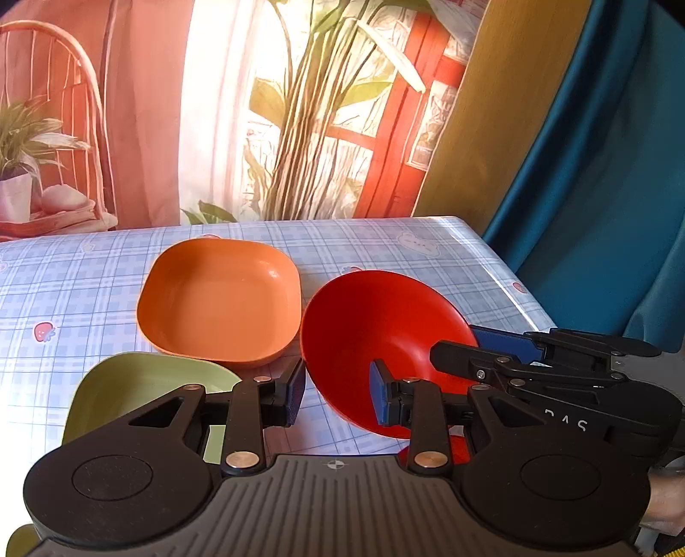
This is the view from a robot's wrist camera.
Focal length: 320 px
depth from camera for the red bowl @ column 377, row 338
(Unit: m) Roughly is fine. 0.21 m
distance from camera to the point at column 225, row 60? (Unit: m) Roughly is fine. 0.30 m
I want the one farther from the camera, the point at column 68, row 305 or the point at column 112, row 360. the point at column 68, row 305
How far does the camera sit from the point at column 225, row 73? (Unit: m) Roughly is fine. 0.31 m
closer to camera: the point at column 582, row 153 or the point at column 259, row 477? the point at column 259, row 477
What's the depth to the point at column 457, row 229? (Unit: m) Roughly is fine. 0.51 m
Using depth, how far is the point at column 225, row 73 from the red bowl @ column 377, row 338? (Unit: m) Roughly is fine. 0.35 m
